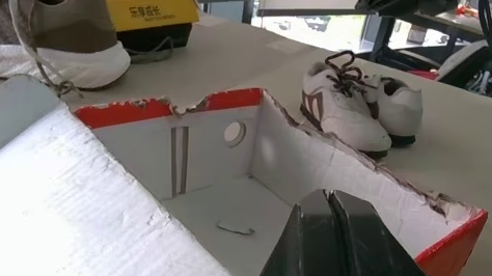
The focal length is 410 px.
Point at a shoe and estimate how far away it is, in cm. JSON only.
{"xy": [397, 105], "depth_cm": 43.6}
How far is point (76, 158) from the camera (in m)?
0.156
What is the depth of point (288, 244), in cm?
7.3
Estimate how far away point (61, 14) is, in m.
0.407
